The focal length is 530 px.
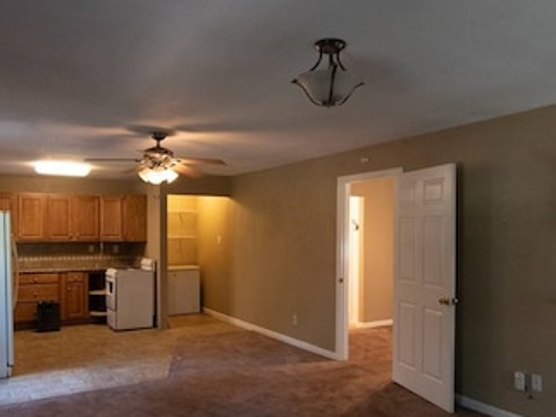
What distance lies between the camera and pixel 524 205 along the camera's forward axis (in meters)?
3.92

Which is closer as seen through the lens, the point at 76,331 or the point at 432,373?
the point at 432,373

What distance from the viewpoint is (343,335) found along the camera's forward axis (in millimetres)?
5804

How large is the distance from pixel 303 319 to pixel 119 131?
124 inches

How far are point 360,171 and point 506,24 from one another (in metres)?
3.14

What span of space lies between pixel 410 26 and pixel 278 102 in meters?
1.41

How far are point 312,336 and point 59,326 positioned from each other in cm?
393

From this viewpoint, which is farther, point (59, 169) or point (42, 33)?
point (59, 169)

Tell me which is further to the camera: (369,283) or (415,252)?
(369,283)

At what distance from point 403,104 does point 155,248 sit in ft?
17.1

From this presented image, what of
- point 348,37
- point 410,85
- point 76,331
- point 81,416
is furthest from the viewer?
point 76,331

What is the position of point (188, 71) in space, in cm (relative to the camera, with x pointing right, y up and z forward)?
(-50, 76, 307)

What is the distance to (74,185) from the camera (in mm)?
8498

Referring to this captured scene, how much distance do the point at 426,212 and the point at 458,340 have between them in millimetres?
1107

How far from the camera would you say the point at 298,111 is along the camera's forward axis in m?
3.98

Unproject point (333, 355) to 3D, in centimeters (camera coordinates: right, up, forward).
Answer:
(63, -167, 586)

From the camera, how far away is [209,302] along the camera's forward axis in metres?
9.07

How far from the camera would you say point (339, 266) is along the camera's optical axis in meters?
5.85

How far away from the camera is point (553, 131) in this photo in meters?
3.76

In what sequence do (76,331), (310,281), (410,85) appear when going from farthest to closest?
1. (76,331)
2. (310,281)
3. (410,85)

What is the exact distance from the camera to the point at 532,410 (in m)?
3.75

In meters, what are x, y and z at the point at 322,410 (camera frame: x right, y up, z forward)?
(0.36, -1.63, 4.14)

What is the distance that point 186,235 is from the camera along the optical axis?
379 inches
